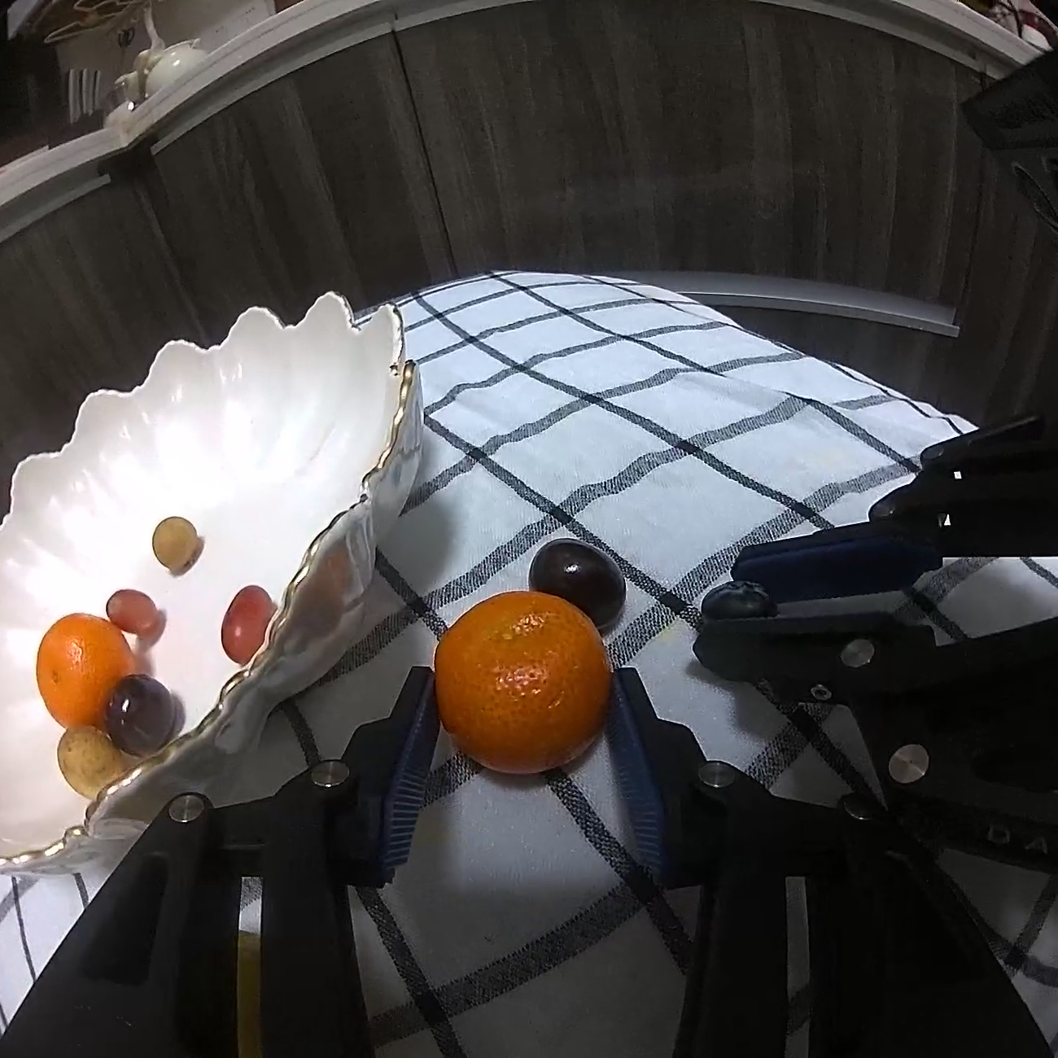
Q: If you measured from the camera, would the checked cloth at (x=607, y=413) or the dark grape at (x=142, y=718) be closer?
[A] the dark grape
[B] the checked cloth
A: [A] the dark grape
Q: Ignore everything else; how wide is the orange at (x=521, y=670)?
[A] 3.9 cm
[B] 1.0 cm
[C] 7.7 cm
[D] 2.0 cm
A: [A] 3.9 cm
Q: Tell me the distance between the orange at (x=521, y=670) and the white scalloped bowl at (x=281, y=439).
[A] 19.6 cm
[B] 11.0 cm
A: [A] 19.6 cm
